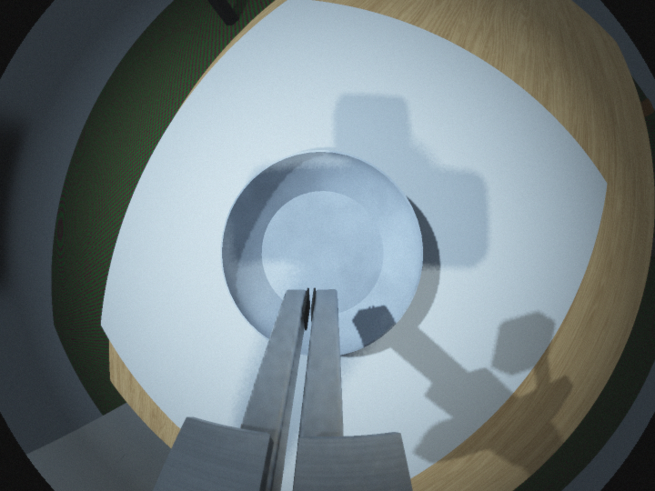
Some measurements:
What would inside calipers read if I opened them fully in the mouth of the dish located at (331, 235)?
About 11.8 cm
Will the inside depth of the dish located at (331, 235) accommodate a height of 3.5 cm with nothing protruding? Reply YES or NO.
NO
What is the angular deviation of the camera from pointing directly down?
About 10 deg
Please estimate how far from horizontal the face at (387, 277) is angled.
About 38 deg
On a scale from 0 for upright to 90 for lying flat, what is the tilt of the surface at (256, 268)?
About 52 deg
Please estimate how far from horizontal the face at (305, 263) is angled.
About 0 deg
